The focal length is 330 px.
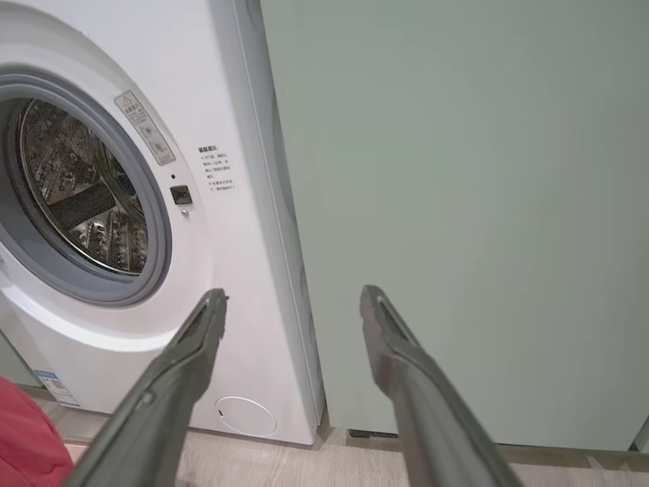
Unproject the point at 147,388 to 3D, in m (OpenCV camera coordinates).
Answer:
(-0.037, 0.030, 0.064)

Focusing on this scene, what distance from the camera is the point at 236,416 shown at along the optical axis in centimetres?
56.1

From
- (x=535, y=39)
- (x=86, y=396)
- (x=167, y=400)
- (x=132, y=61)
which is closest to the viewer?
(x=167, y=400)

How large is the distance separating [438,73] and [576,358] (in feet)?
1.163

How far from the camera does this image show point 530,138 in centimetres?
29.1

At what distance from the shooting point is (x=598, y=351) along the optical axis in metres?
0.389

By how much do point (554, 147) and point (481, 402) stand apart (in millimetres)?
333

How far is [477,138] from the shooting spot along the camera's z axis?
296 mm

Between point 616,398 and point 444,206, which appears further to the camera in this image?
point 616,398

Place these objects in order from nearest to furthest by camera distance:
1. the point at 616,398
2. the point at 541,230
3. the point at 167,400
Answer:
the point at 167,400 < the point at 541,230 < the point at 616,398

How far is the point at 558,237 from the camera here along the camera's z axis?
0.330m

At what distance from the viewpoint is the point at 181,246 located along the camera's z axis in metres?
0.416

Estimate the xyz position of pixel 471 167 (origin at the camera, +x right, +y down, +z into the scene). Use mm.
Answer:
(130, -68, 308)

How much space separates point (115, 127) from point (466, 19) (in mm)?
356

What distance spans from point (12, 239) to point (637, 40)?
30.23 inches

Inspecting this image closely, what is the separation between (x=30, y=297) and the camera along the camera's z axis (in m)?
0.522

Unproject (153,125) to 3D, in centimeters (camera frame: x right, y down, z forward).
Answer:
(-18.4, -12.8, 33.8)

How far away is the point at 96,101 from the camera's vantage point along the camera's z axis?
33.9 cm

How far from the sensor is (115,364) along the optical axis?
0.547 meters

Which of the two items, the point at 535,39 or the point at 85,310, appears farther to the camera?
the point at 85,310

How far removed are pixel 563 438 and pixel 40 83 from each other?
0.793 meters

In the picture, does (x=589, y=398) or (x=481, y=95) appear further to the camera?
(x=589, y=398)

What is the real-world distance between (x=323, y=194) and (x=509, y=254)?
194 millimetres
